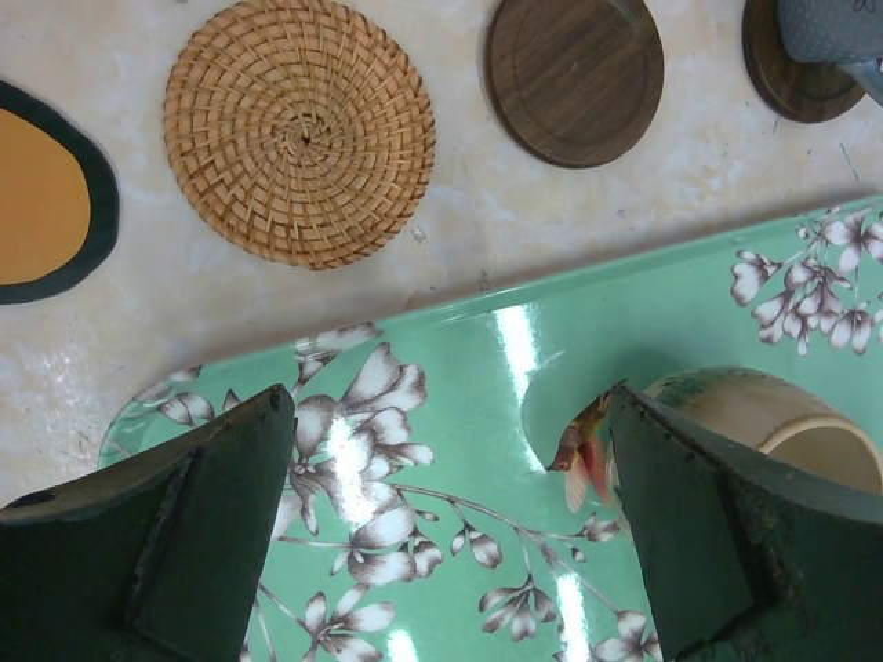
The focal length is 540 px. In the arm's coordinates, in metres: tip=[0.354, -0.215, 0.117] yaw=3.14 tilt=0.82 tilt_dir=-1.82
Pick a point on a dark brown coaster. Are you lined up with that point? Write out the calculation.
Dark brown coaster: at (574, 68)
Spot straight below the gripper: (399, 357)
Offset right in the picture ≈ 0.082 m
Offset up in the picture ≈ 0.130 m
Picture right, in the arm's axes = (cos(yaw), sin(yaw)) = (cos(3.14), sin(3.14)) = (-1.000, 0.002)
Picture up, in the arm's axes = (-sin(yaw), cos(yaw)) = (-0.002, -1.000)
Move = offset right * picture right + offset up * picture up = 0.082 * (-1.000, 0.002) + 0.130 * (-0.002, -1.000) = (-0.082, -0.130) m
New position = tip + move = (0.354, -0.215) + (-0.082, -0.130) = (0.272, -0.345) m
Distance to move = sqrt((-0.082)^2 + (-0.130)^2) = 0.154 m
Lined up (within 0.02 m)? 0.154 >= 0.02, so no
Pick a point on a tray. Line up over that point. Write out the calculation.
Tray: at (428, 544)
Spot straight below the gripper: (399, 357)
Offset right in the picture ≈ 0.013 m
Offset up in the picture ≈ -0.093 m
Picture right, in the arm's axes = (cos(yaw), sin(yaw)) = (cos(3.14), sin(3.14)) = (-1.000, 0.002)
Picture up, in the arm's axes = (-sin(yaw), cos(yaw)) = (-0.002, -1.000)
Move = offset right * picture right + offset up * picture up = 0.013 * (-1.000, 0.002) + (-0.093) * (-0.002, -1.000) = (-0.013, 0.093) m
New position = tip + move = (0.354, -0.215) + (-0.013, 0.093) = (0.341, -0.122) m
Distance to move = sqrt((-0.013)^2 + 0.093^2) = 0.094 m
Lined up before the move (within 0.02 m)? 0.094 >= 0.02, so no
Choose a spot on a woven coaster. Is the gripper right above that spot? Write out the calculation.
Woven coaster: at (298, 123)
Spot straight below the gripper: (399, 357)
Offset right in the picture ≈ -0.041 m
Offset up in the picture ≈ 0.098 m
Picture right, in the arm's axes = (cos(yaw), sin(yaw)) = (cos(3.14), sin(3.14)) = (-1.000, 0.002)
Picture up, in the arm's axes = (-sin(yaw), cos(yaw)) = (-0.002, -1.000)
Move = offset right * picture right + offset up * picture up = -0.041 * (-1.000, 0.002) + 0.098 * (-0.002, -1.000) = (0.041, -0.098) m
New position = tip + move = (0.354, -0.215) + (0.041, -0.098) = (0.395, -0.313) m
Distance to move = sqrt(0.041^2 + (-0.098)^2) = 0.106 m
Lined up (within 0.02 m)? 0.106 >= 0.02, so no
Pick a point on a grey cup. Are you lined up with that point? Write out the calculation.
Grey cup: at (838, 33)
Spot straight below the gripper: (399, 357)
Offset right in the picture ≈ 0.198 m
Offset up in the picture ≈ 0.144 m
Picture right, in the arm's axes = (cos(yaw), sin(yaw)) = (cos(3.14), sin(3.14)) = (-1.000, 0.002)
Picture up, in the arm's axes = (-sin(yaw), cos(yaw)) = (-0.002, -1.000)
Move = offset right * picture right + offset up * picture up = 0.198 * (-1.000, 0.002) + 0.144 * (-0.002, -1.000) = (-0.198, -0.144) m
New position = tip + move = (0.354, -0.215) + (-0.198, -0.144) = (0.156, -0.359) m
Distance to move = sqrt((-0.198)^2 + (-0.144)^2) = 0.245 m
Lined up (within 0.02 m)? 0.245 >= 0.02, so no
